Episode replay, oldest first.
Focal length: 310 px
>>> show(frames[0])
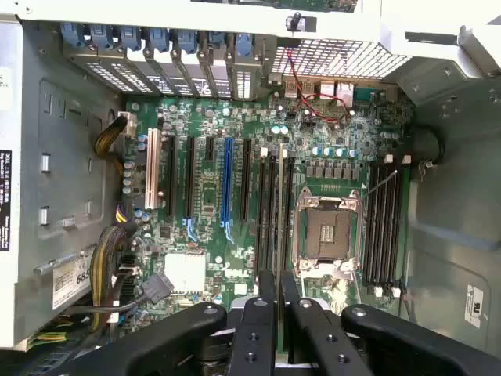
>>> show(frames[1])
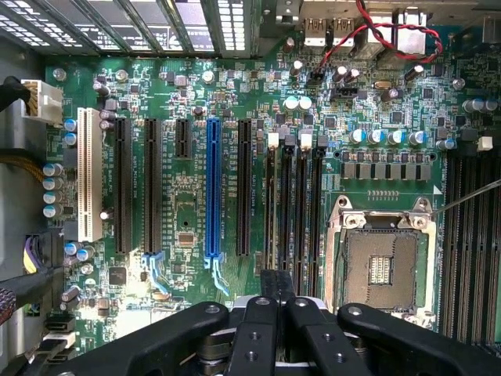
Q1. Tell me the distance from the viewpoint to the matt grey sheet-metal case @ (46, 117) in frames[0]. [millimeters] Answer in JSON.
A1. {"answer_mm": 216}

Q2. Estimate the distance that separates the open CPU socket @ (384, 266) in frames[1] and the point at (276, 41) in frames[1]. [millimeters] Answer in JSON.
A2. {"answer_mm": 170}

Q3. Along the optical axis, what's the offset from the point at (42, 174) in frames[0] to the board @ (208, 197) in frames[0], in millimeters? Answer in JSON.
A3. {"answer_mm": 127}

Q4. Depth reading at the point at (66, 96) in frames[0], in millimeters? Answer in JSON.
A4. {"answer_mm": 238}

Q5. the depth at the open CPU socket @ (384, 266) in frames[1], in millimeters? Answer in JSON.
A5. {"answer_mm": 212}

